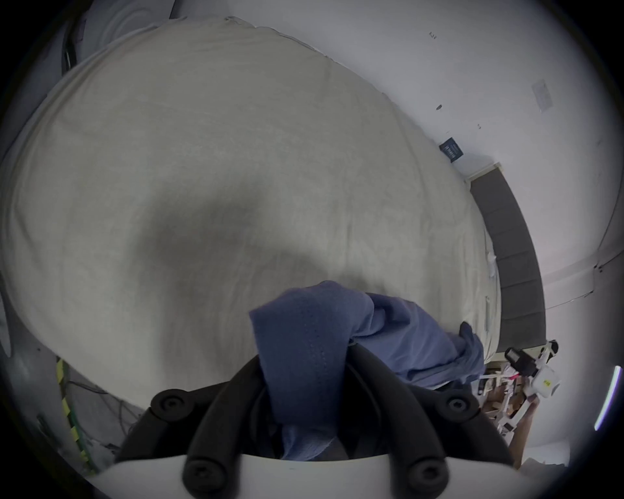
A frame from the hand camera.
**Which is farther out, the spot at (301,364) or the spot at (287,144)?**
spot at (287,144)

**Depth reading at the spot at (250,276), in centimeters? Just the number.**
15.6

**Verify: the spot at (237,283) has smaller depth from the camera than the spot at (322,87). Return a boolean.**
True

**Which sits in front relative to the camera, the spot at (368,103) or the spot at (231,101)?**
spot at (231,101)

